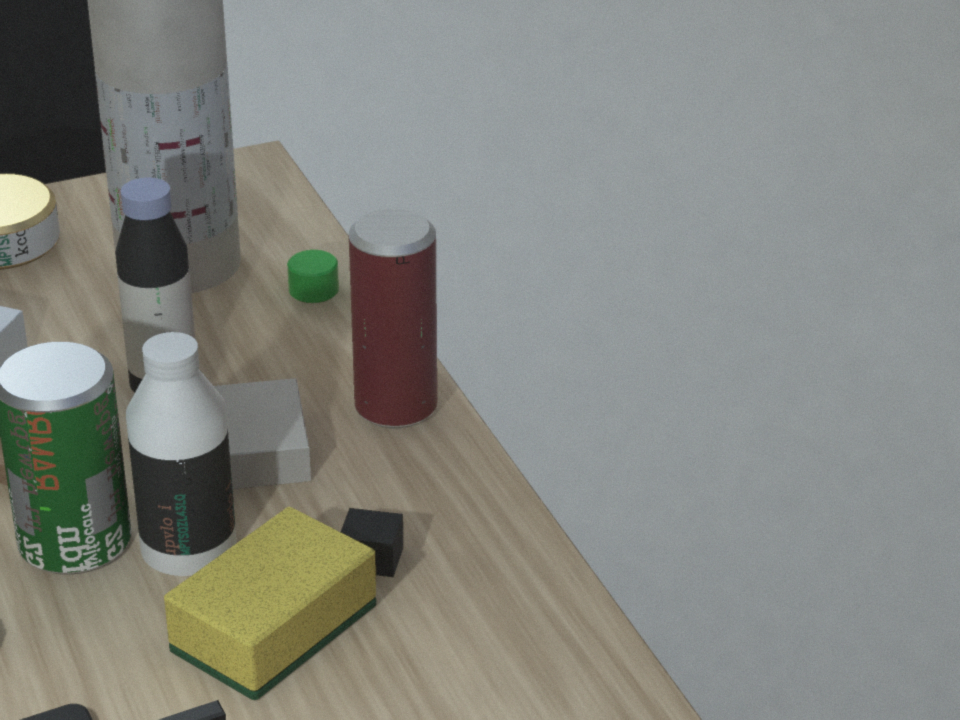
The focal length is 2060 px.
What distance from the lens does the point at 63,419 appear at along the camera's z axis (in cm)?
112.1

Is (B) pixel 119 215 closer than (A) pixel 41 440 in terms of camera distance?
No

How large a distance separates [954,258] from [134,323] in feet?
5.43

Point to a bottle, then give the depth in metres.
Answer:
[151, 271], 1.276 metres

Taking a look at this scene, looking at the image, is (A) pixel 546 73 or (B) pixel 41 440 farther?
(A) pixel 546 73

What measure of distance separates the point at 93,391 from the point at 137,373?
196 millimetres

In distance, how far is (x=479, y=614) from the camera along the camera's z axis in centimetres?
115.8

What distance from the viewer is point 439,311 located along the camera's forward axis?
260.5 centimetres

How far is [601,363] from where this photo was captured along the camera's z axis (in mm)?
2510

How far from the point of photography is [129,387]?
1.34 m

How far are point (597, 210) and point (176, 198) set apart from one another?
4.840 feet

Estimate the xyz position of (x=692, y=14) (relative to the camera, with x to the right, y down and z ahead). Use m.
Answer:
(0.345, -0.561, 3.351)

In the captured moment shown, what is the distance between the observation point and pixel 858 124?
303.4 centimetres

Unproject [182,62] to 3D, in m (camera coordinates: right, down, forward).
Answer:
(-0.193, -0.193, 1.342)

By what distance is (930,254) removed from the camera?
2727 millimetres

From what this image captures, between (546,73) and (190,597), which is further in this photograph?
(546,73)

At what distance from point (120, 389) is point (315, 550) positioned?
10.24 inches

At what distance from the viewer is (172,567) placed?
1.18 m
